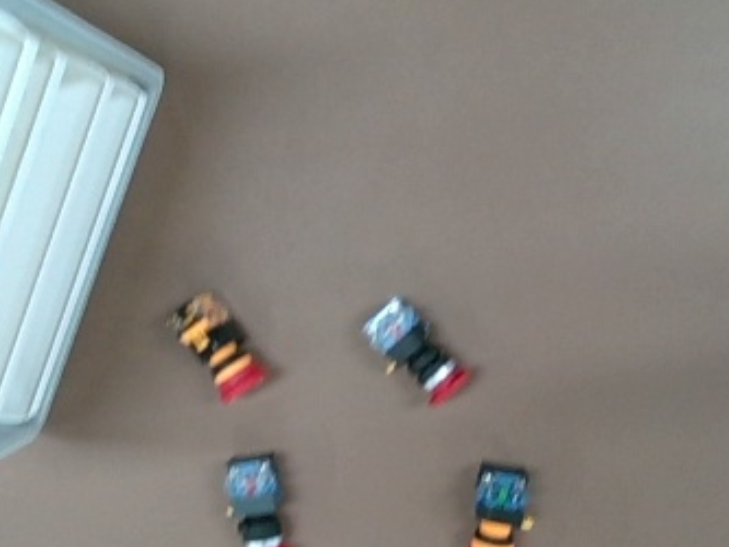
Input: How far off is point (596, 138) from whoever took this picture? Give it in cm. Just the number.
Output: 60.3
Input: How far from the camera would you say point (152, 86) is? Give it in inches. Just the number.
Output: 23.8
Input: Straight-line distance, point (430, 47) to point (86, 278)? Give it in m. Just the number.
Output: 0.297
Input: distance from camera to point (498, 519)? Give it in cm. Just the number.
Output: 59.5
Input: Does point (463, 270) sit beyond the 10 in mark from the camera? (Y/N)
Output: Y
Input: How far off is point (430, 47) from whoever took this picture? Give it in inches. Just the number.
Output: 23.9
